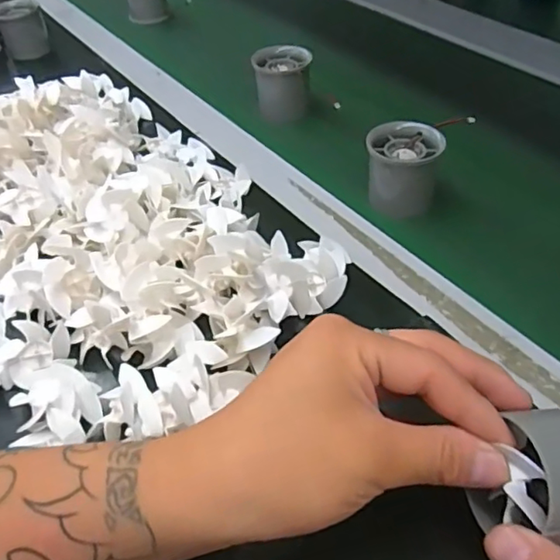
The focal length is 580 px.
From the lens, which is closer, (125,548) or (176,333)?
(125,548)

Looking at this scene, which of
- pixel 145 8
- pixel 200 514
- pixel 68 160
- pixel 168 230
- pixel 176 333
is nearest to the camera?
pixel 200 514

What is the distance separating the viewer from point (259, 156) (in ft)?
1.64

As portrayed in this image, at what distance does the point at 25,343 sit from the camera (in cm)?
35.2

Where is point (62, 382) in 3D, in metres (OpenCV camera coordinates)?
(-0.122, 0.057, 0.326)

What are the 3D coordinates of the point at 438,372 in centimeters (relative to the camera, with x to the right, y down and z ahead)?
(6.1, 3.6, 22.3)

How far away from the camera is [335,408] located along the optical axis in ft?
0.69

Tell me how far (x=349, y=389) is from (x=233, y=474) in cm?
5.2

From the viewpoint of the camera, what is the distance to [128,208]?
0.39 meters

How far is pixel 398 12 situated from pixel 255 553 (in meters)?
0.69

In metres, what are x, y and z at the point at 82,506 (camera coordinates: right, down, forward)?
(-0.074, 0.085, 0.219)

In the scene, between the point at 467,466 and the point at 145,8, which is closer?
the point at 467,466

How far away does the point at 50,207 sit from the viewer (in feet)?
1.35

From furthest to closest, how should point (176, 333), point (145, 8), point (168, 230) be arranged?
point (145, 8), point (168, 230), point (176, 333)

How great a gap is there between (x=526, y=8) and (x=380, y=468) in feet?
2.65

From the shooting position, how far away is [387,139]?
437mm

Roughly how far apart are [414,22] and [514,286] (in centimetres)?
42.1

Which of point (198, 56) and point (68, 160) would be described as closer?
point (68, 160)

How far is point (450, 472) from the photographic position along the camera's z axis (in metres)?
0.22

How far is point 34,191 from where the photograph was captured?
0.42 metres

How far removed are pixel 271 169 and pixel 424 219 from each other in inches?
5.28

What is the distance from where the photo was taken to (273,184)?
1.548ft
